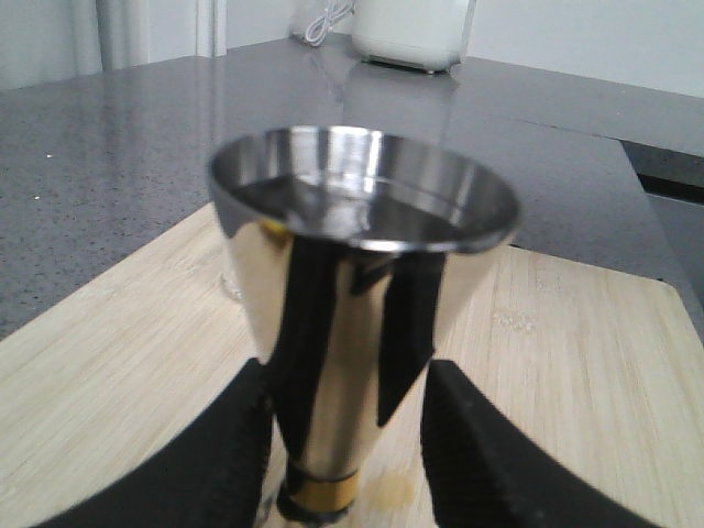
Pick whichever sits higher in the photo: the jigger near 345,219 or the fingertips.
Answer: The jigger near 345,219
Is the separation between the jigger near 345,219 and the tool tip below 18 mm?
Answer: No
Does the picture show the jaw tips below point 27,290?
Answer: Yes
